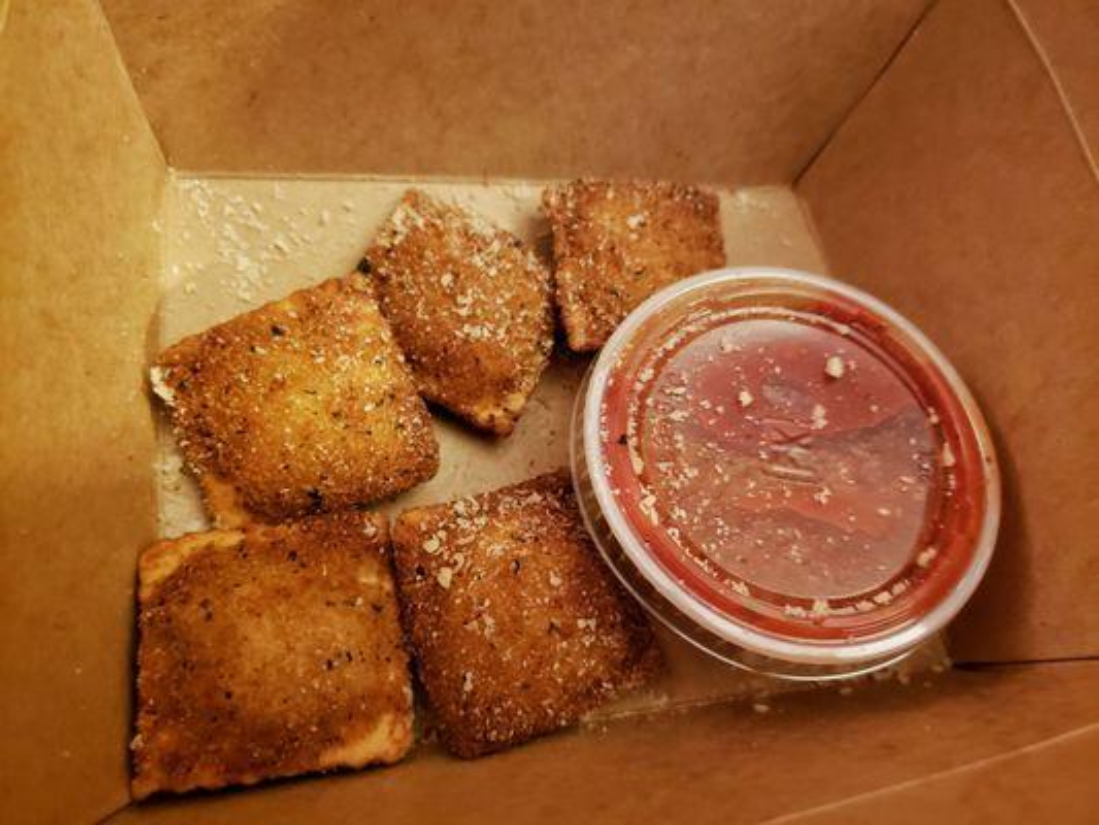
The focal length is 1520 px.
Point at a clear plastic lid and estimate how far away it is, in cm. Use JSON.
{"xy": [784, 471], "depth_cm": 27.2}
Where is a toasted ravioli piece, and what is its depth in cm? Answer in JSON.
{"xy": [514, 615], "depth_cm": 26.5}
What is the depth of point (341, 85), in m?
0.292
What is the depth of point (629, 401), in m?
0.276
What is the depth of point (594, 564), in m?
0.273
